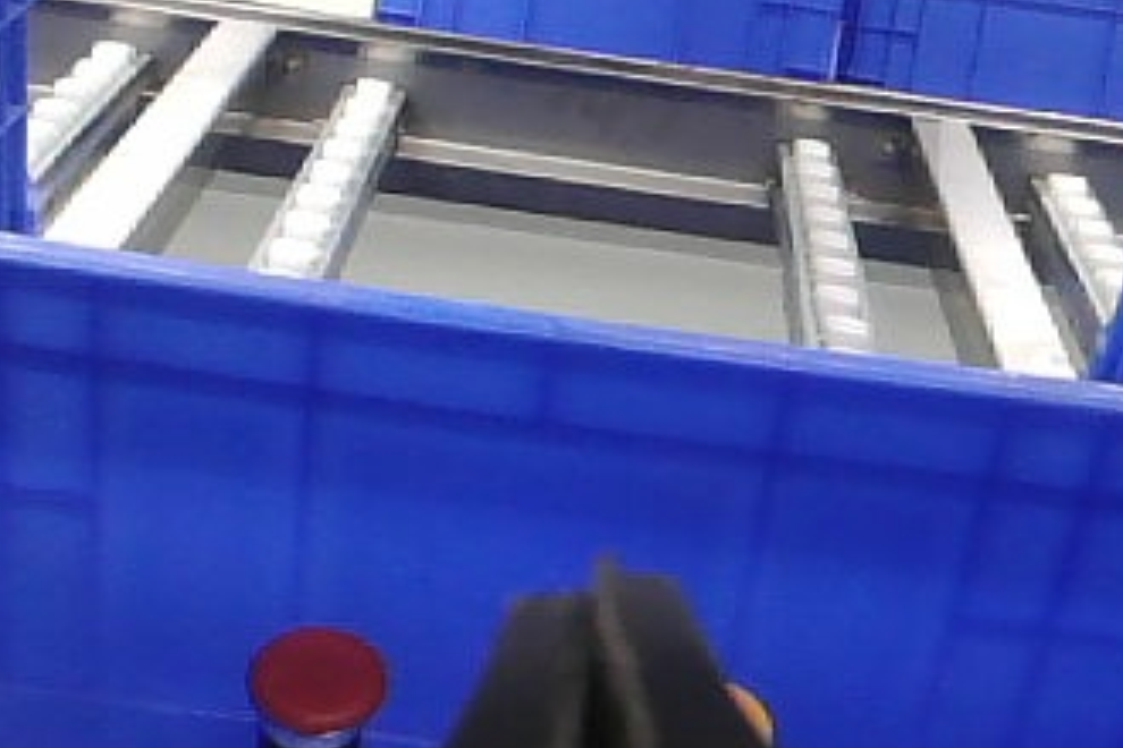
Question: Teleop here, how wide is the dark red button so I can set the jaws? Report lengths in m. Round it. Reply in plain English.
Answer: 0.04 meters

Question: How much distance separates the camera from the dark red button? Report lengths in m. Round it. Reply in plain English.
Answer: About 0.47 meters.

